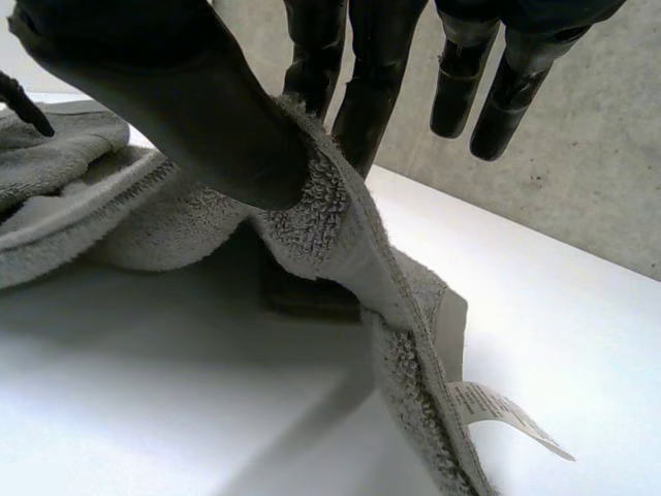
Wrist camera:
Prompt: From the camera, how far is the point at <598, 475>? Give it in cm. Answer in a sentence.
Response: The point at <598, 475> appears at a camera distance of 27.2 cm.

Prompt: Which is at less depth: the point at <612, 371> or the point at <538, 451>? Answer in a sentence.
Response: Of the point at <538, 451> and the point at <612, 371>, the one nearer the lens is the point at <538, 451>.

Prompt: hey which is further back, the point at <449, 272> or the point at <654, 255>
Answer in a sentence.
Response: In terms of distance to the camera, between the point at <449, 272> and the point at <654, 255> the larger belongs to the point at <654, 255>.

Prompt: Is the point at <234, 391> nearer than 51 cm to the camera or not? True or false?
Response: True.

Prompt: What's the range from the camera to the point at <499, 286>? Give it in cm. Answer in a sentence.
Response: From where the picture was taken, the point at <499, 286> is about 45.4 cm away.

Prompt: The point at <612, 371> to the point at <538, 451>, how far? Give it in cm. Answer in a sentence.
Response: The distance from the point at <612, 371> to the point at <538, 451> is 14.8 cm.

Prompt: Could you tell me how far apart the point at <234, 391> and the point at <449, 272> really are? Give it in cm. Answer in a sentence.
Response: distance from the point at <234, 391> to the point at <449, 272> is roughly 29.8 cm

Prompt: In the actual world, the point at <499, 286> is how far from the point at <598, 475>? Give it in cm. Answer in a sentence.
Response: The direct distance between the point at <499, 286> and the point at <598, 475> works out to 21.2 cm.

